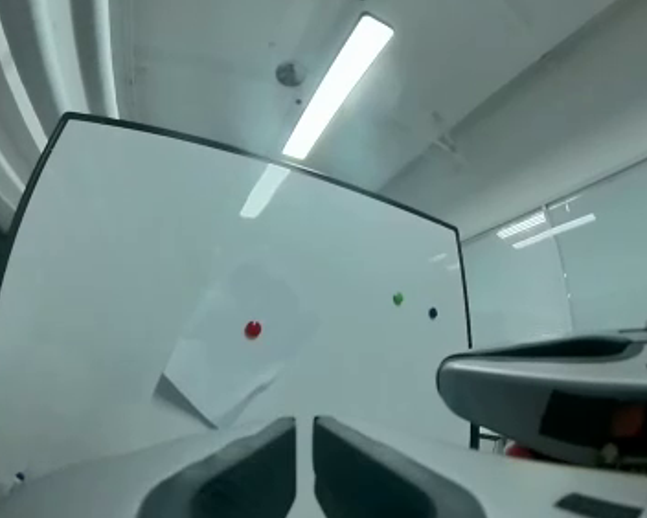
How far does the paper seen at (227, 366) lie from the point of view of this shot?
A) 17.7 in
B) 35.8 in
A
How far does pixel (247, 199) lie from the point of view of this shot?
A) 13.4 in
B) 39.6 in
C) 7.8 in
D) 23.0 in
D
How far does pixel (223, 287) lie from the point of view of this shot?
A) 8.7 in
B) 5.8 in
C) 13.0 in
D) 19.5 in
D
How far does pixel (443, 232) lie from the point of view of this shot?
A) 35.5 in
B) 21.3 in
A
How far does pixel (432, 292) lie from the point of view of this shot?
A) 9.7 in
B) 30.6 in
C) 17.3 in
B
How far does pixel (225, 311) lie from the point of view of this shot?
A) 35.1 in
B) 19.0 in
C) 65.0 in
B
